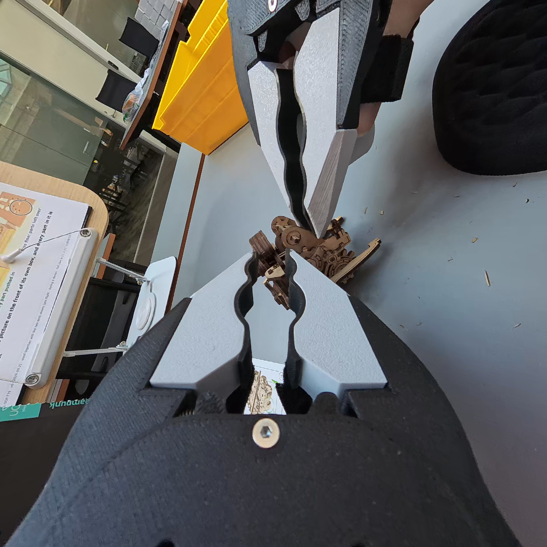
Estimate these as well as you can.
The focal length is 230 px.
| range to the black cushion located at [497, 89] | 12.9 centimeters |
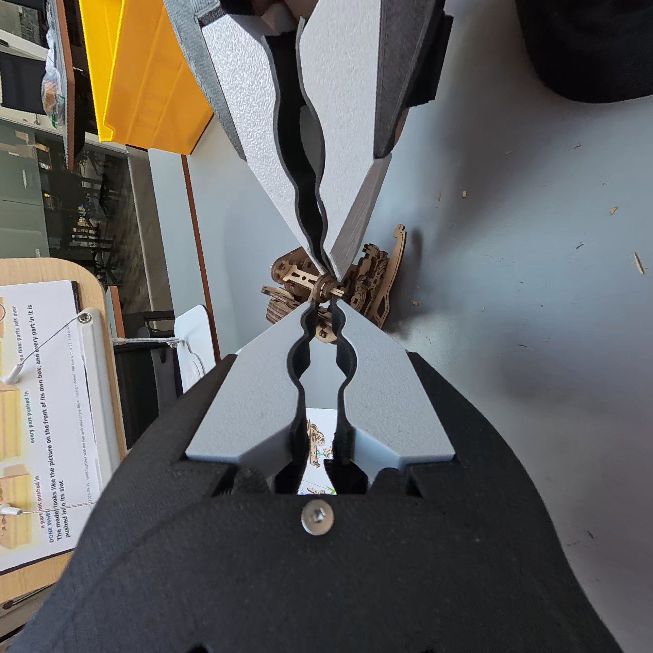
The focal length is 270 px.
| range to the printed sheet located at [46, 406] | 28.9 centimeters |
